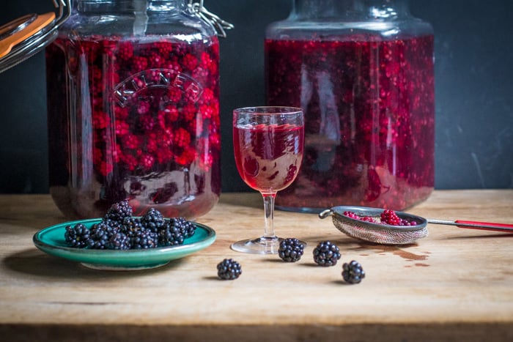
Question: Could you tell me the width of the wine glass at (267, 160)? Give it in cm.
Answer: 5.5 centimeters.

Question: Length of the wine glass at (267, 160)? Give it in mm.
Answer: 125 millimeters.

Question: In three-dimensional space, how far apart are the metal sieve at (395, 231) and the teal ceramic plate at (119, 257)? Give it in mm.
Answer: 240 millimeters.

